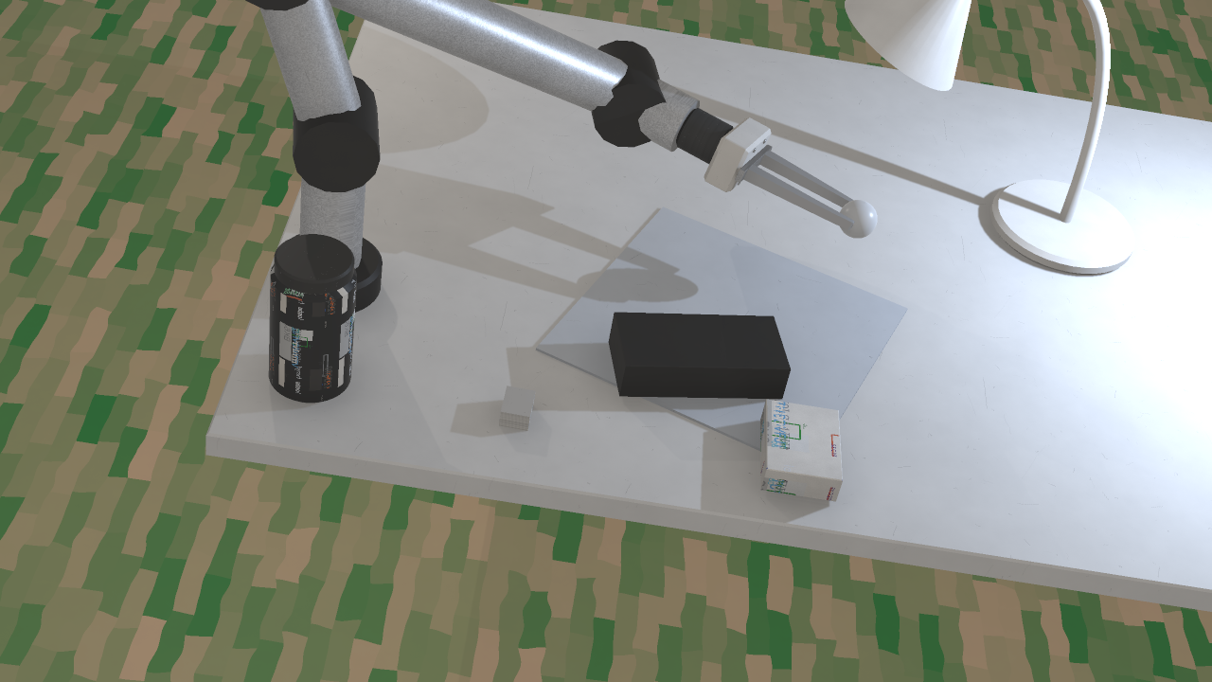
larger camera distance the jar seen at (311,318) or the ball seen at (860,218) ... The ball
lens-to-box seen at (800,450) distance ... 146 centimeters
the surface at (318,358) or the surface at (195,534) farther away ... The surface at (195,534)
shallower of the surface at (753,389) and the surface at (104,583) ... The surface at (753,389)
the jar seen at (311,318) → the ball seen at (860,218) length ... 54 centimeters
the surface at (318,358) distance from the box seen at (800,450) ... 43 centimeters
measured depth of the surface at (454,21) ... 145 centimeters
